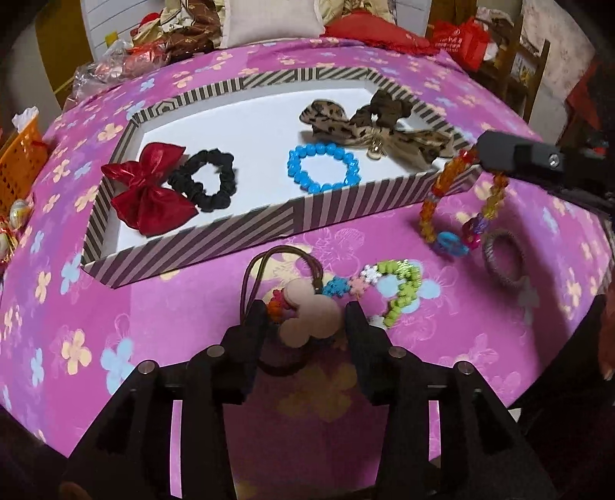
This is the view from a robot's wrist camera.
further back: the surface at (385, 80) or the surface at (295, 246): The surface at (385, 80)
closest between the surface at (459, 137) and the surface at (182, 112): The surface at (459, 137)
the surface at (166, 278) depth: 14.1 cm
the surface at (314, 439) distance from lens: 9.7 cm
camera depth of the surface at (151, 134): 23.0 cm
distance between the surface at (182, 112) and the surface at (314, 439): 35.0 cm
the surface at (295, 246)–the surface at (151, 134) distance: 25.1 cm
